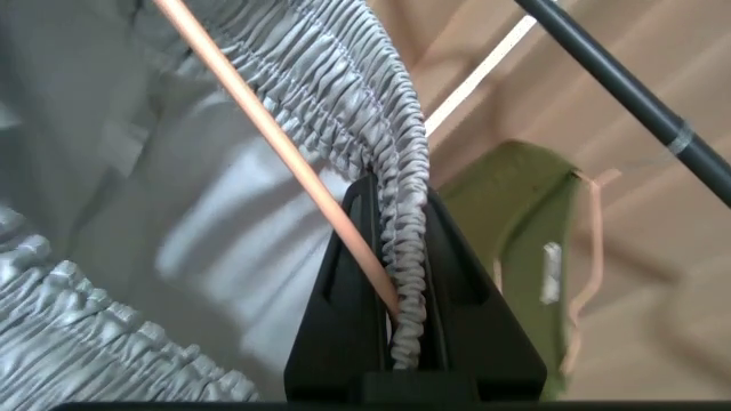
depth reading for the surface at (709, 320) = 0.52 metres.
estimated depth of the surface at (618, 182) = 0.51 metres.
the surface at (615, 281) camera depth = 0.58 metres.
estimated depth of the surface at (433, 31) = 0.57 metres.
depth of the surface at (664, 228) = 0.51 metres.
